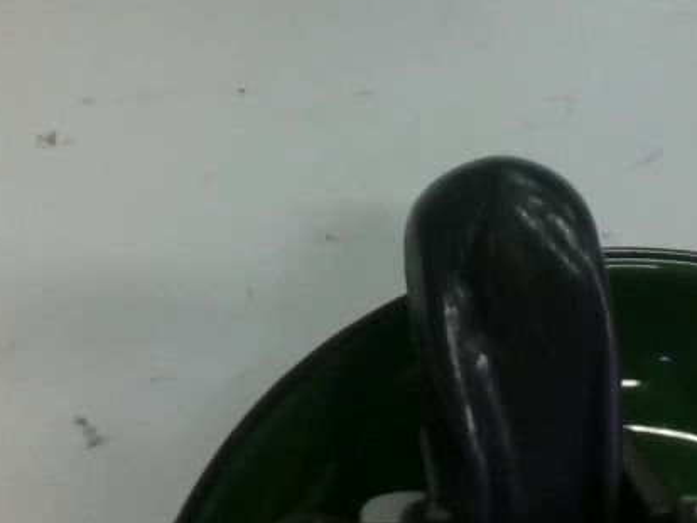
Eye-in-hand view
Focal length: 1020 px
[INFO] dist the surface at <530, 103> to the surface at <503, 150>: 0.8 in.
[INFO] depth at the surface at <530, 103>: 12.4 in.
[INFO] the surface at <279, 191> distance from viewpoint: 11.8 in.
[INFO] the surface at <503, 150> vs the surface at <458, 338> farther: The surface at <503, 150>.
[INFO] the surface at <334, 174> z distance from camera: 11.9 in.
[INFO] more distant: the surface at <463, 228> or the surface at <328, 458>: The surface at <328, 458>.
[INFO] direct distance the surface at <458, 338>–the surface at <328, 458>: 3.0 in.
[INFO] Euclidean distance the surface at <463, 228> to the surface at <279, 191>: 5.3 in.
